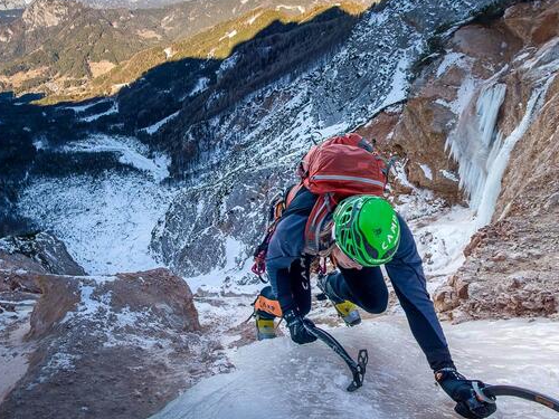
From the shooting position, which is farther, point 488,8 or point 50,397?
point 488,8

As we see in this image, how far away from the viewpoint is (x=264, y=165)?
31057 mm

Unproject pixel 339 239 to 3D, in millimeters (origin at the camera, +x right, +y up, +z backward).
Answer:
(399, -211, -3002)

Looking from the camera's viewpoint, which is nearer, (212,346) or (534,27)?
(212,346)

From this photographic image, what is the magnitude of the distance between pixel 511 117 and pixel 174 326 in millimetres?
12731

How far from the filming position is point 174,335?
20.6ft

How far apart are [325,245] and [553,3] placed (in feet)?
65.0

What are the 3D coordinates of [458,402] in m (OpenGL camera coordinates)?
(1.18, -1.29, -2.94)

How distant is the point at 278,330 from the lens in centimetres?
600

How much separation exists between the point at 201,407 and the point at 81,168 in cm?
7801

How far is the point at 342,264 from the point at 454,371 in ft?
3.80

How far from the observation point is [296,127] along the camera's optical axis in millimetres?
39784

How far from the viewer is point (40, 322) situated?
6.89 m

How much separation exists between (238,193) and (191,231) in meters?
5.98

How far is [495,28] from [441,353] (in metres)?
22.0

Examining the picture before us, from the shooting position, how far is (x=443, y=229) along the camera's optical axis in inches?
598

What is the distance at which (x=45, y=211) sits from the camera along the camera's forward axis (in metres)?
61.0

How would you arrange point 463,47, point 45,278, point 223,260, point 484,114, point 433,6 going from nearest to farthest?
1. point 45,278
2. point 484,114
3. point 463,47
4. point 223,260
5. point 433,6

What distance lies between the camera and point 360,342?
13.4ft

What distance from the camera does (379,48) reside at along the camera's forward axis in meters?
36.4

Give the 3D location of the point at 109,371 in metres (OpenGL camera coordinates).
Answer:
(-1.87, -1.77, -4.47)

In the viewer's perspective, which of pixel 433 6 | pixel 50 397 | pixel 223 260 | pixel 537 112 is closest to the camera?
pixel 50 397

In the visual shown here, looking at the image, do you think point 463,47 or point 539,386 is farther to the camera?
point 463,47
